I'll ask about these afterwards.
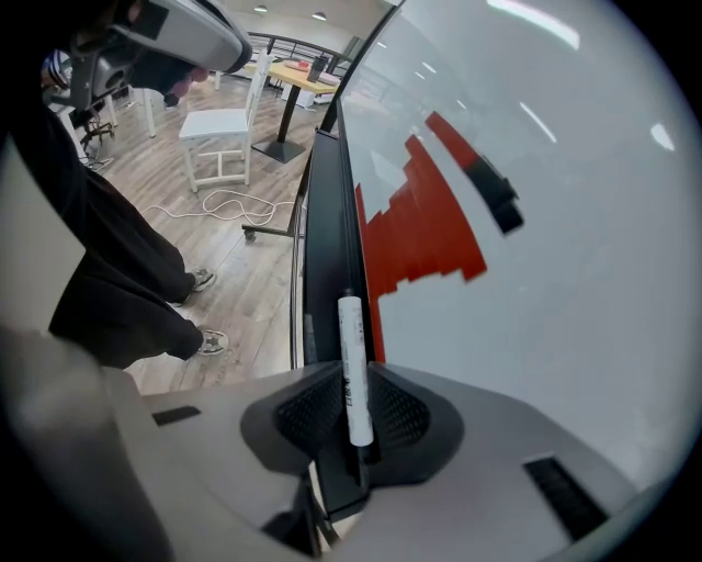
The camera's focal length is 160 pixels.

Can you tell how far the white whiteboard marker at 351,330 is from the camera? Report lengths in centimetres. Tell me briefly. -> Depth: 11.7 centimeters.
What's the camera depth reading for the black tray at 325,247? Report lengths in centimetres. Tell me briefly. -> Depth: 14.1 centimeters.
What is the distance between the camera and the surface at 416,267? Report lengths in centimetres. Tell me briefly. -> Somewhere near 9.0 centimeters.
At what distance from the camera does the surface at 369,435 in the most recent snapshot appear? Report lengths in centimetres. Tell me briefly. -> The depth is 9.7 centimeters.
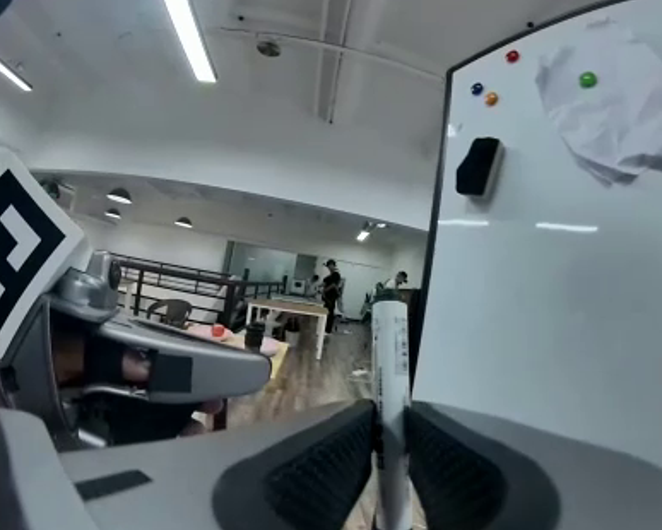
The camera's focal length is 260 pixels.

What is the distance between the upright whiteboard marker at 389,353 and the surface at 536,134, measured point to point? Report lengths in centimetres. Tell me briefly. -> approx 46.2 centimeters
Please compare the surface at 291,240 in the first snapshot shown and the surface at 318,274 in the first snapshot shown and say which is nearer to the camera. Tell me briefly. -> The surface at 318,274 in the first snapshot shown sits closer.
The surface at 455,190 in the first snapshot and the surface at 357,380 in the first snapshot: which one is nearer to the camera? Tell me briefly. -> That's the surface at 455,190 in the first snapshot.
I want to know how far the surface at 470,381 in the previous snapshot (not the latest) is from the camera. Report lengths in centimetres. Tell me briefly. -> About 6.6 centimeters from the camera.
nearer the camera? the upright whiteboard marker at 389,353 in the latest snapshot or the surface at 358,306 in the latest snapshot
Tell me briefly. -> The upright whiteboard marker at 389,353 in the latest snapshot.
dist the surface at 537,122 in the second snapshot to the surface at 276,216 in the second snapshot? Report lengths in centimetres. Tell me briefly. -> That's roughly 444.8 centimeters.
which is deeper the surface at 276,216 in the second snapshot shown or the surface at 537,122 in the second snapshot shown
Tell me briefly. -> The surface at 276,216 in the second snapshot shown is deeper.
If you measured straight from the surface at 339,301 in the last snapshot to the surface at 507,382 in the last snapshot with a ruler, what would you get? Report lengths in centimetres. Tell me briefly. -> Best guess: 438.8 centimeters.
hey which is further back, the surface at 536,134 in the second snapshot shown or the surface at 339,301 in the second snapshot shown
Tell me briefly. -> Probably the surface at 339,301 in the second snapshot shown.
